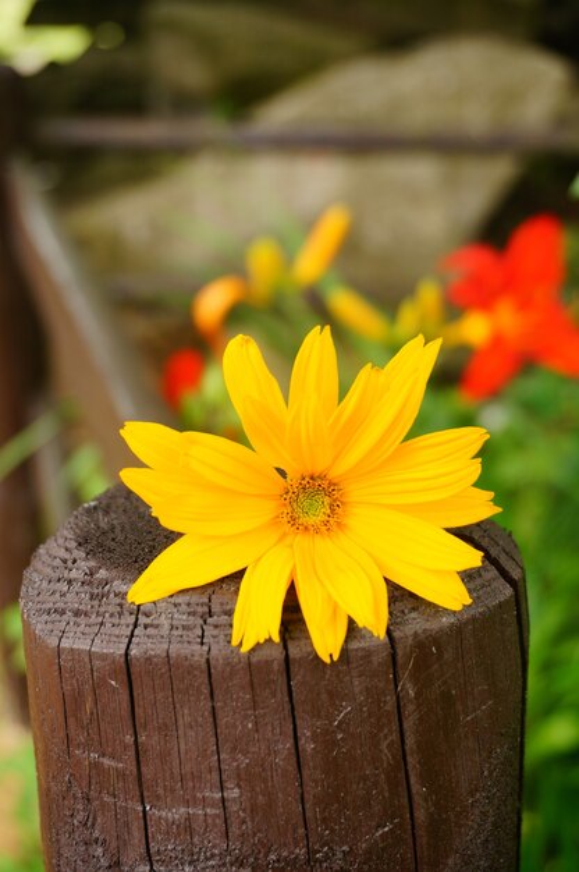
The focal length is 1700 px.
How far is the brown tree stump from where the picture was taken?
Approximately 36.5 centimeters.

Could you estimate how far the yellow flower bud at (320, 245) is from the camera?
Approximately 78.7 centimeters.

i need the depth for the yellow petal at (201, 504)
Approximately 36.7 centimeters.

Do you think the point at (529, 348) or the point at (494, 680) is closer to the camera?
The point at (494, 680).

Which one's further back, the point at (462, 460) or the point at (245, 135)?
The point at (245, 135).

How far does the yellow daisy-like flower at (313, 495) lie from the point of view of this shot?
Approximately 37.2 centimeters.

